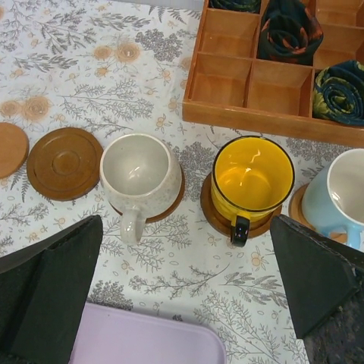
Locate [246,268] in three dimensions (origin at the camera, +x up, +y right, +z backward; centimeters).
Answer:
(-11.0, 8.3, -37.6)

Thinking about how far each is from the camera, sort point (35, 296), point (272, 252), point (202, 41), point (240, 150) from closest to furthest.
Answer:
point (35, 296) < point (240, 150) < point (272, 252) < point (202, 41)

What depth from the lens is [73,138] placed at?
0.432m

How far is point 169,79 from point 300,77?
197mm

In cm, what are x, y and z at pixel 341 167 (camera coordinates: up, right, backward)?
(1.6, 18.4, -33.7)

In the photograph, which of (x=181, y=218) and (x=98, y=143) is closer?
(x=181, y=218)

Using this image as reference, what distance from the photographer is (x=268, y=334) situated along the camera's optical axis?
351 millimetres

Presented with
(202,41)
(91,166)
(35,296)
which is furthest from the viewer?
(202,41)

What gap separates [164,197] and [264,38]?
0.270 meters

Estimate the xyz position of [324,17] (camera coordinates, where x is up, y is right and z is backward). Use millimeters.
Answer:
(281, 242, -499)

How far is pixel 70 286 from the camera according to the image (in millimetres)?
110

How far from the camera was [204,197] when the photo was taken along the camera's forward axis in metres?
0.398

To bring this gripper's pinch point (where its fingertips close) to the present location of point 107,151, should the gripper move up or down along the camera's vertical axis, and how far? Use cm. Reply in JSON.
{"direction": "up", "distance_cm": 5.3}

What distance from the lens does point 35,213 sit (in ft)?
1.339

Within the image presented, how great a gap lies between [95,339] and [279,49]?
1.474 feet

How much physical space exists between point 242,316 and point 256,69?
34.2cm

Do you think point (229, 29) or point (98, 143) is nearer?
point (98, 143)

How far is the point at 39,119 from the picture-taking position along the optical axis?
455 mm

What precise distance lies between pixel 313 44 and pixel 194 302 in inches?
14.91

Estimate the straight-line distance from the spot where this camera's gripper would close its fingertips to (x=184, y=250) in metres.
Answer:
0.247

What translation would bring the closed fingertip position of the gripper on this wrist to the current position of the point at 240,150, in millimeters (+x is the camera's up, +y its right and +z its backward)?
(58, 67, -205)

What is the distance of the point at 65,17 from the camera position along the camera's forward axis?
520 mm

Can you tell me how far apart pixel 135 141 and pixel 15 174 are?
204 millimetres

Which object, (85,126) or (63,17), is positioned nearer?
(85,126)

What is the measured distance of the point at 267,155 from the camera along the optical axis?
353mm

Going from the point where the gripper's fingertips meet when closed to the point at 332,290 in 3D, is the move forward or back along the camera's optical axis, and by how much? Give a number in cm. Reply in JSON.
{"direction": "back", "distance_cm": 6.3}

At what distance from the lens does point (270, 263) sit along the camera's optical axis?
377 mm
